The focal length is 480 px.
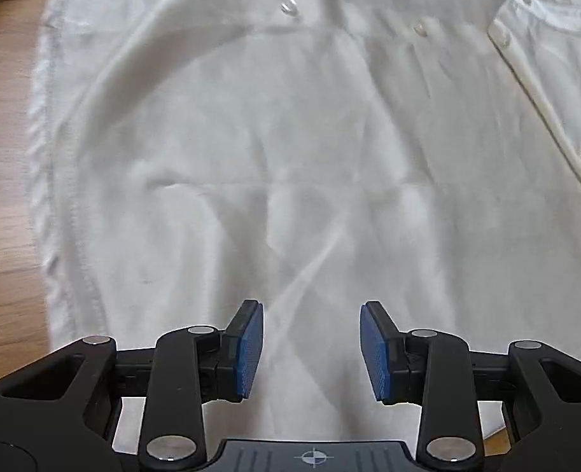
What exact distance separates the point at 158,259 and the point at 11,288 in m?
0.063

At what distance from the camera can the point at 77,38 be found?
206mm

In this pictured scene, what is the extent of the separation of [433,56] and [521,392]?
0.832 ft

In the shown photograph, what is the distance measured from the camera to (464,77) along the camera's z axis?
284 millimetres

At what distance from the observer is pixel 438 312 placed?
220 mm

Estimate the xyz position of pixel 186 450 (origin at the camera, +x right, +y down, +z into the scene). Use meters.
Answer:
(-0.015, 0.031, 0.062)

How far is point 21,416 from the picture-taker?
64 mm

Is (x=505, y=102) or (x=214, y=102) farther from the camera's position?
(x=505, y=102)

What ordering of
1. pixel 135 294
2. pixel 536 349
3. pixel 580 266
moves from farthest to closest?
pixel 580 266
pixel 135 294
pixel 536 349

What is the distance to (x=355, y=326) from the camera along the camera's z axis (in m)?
0.205

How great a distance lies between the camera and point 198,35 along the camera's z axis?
8.95 inches

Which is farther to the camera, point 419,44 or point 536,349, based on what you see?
point 419,44

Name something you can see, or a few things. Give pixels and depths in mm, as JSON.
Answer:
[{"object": "cream button-up shirt", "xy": [319, 104], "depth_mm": 238}]

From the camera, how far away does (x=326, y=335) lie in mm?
200

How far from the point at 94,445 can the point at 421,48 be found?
288mm

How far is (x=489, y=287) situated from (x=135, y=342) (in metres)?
0.175

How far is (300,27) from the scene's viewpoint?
0.823 ft

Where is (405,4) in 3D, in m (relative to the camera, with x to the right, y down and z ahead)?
(0.077, -0.157, 0.289)
